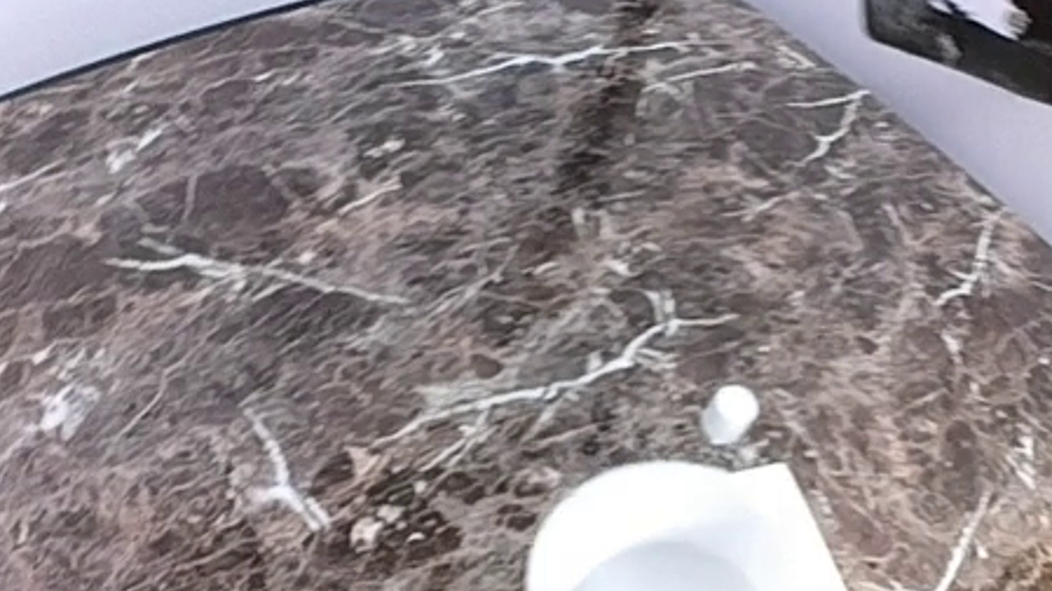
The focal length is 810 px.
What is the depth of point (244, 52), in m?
0.51
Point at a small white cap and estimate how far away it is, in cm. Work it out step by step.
Location: (729, 413)
Edge pixels: (710, 442), (747, 390)
Apparent span = sqrt((747 - 710)^2 + (442 - 390)^2) = 64 px
Actual span: about 3.4 cm
Depth = focal length * actual span / apparent span = 810 * 3.4 / 64 = 43.0 cm
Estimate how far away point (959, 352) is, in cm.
53.4
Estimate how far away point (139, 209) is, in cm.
39.2
